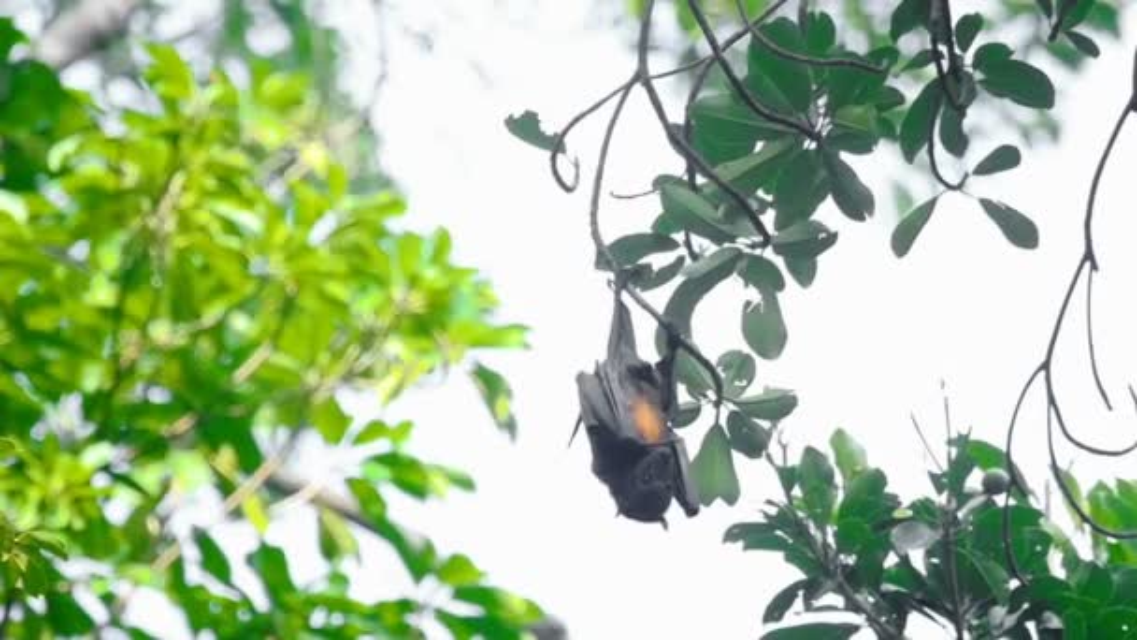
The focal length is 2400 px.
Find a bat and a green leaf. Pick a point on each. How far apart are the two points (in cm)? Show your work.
Bat: pixel (634, 427), depth ~ 231.2 cm
Green leaf: pixel (692, 298), depth ~ 246.3 cm
Offset across the image ~ 14.1 cm
Depth offset = 246.3 - 231.2 = 15.1 cm
Straight-line distance = sqrt(offset across the image**2 + depth offset**2) = sqrt(14.1**2 + 15.1**2) = 20.7 cm
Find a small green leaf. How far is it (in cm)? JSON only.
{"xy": [698, 214], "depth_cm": 237.5}
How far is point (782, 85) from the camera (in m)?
2.416
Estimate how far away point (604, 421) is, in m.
2.306
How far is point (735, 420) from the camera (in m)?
2.538
